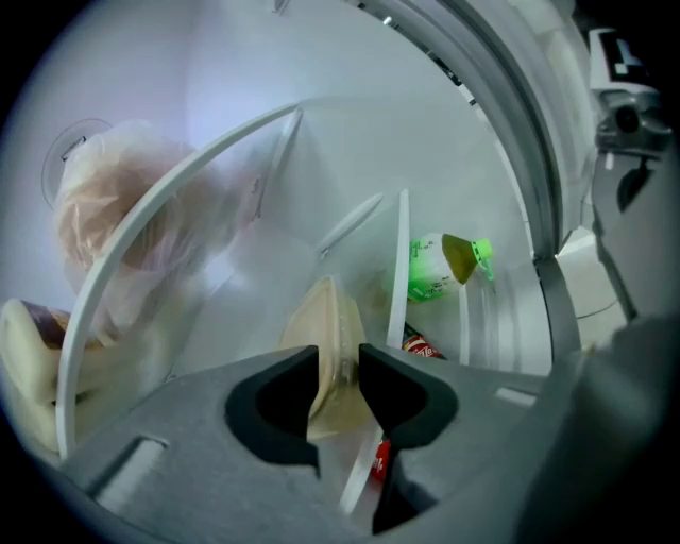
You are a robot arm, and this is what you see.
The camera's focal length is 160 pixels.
Does the point at [281, 156] lie farther from the camera than the point at [432, 325]? No
Depth reading at the point at [248, 300] (mm)? 307 millimetres
Which is at less depth: the point at [415, 196] or the point at [257, 137]? The point at [257, 137]
How far into the scene is the point at [432, 143], counting from the camera (mm)? 162 millimetres
How far are the point at [415, 196] and the point at [432, 325] from each other (mm)? 227 millimetres
The point at [211, 220] — depth (mm)? 153 millimetres
What distance separates the point at [211, 220] from the point at [257, 137] (mm)? 107 millimetres
